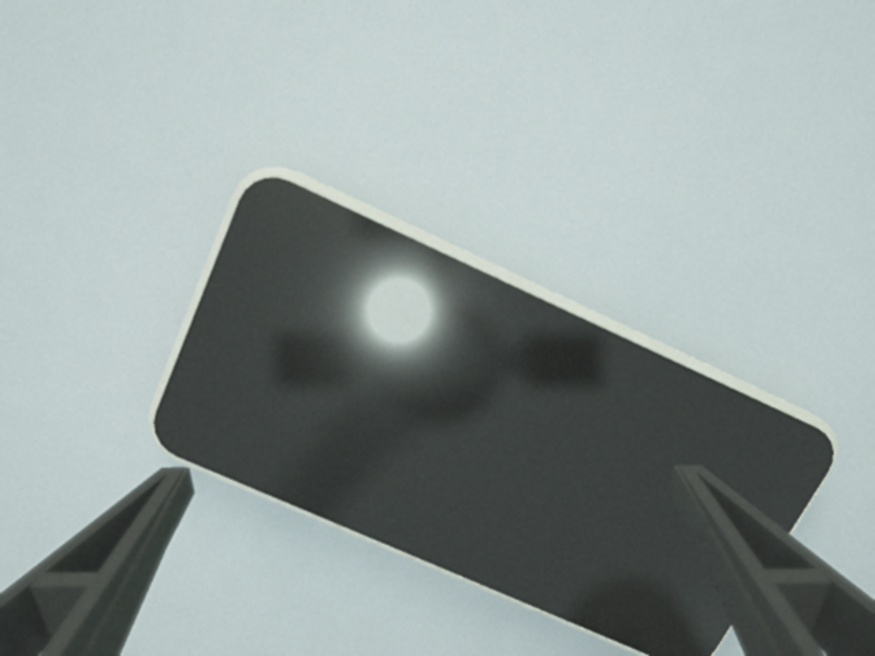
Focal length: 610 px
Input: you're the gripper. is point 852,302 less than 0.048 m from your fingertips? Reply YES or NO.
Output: NO
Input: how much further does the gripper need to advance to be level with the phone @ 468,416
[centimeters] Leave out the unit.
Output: 3.6
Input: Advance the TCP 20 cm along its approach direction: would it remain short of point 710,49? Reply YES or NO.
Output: NO
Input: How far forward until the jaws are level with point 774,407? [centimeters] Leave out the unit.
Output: 3.6
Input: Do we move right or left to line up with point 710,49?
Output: right
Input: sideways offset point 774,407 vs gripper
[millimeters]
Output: right 73
